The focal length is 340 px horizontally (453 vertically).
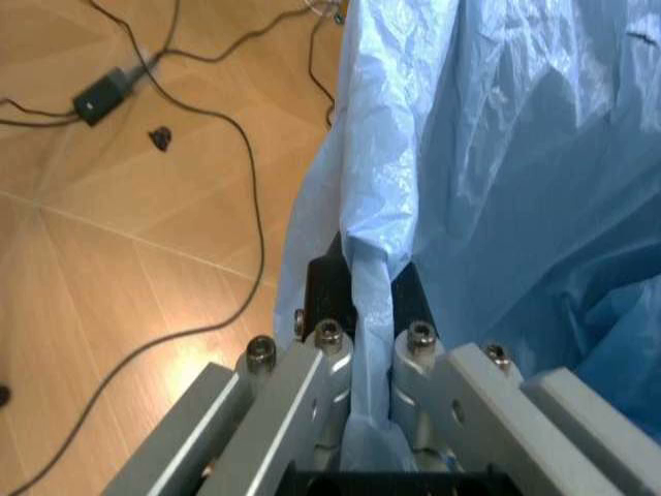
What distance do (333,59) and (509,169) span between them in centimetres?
103.0

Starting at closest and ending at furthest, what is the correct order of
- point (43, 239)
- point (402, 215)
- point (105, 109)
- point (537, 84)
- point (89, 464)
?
1. point (402, 215)
2. point (537, 84)
3. point (89, 464)
4. point (43, 239)
5. point (105, 109)

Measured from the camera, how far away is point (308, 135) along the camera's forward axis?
0.983 meters

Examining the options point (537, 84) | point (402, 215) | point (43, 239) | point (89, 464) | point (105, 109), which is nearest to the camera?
point (402, 215)

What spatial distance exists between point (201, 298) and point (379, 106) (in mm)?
722

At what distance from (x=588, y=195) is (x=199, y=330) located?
0.717 meters

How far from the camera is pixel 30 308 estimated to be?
0.657 metres

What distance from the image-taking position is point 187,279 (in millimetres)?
761

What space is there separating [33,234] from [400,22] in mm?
867

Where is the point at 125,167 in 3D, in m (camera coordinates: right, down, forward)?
(-0.491, -0.149, 0.793)

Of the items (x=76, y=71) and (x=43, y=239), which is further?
(x=76, y=71)

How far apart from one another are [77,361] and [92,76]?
0.537 m

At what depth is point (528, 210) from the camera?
0.637ft

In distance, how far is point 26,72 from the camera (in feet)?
2.599

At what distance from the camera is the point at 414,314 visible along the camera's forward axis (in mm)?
98

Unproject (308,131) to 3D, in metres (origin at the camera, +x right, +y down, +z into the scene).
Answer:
(-0.066, -0.263, 0.986)

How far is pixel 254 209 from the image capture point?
0.862m

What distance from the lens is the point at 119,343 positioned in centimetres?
68.3

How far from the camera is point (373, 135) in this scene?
0.113 meters

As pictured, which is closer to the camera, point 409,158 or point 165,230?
point 409,158

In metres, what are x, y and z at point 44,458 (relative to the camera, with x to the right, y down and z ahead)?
(-0.515, 0.279, 0.597)

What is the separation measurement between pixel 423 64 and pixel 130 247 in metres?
0.784

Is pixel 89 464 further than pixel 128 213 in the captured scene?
No
